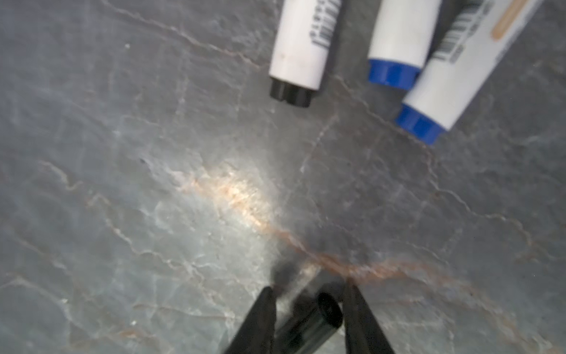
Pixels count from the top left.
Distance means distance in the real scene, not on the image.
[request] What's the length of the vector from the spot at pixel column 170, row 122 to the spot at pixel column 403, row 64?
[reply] ~7.5cm
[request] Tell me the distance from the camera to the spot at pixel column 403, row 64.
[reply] ~5.6cm
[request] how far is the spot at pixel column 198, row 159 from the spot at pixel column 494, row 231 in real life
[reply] ~10.4cm
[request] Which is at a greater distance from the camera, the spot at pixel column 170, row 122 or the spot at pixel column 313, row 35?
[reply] the spot at pixel column 170, row 122
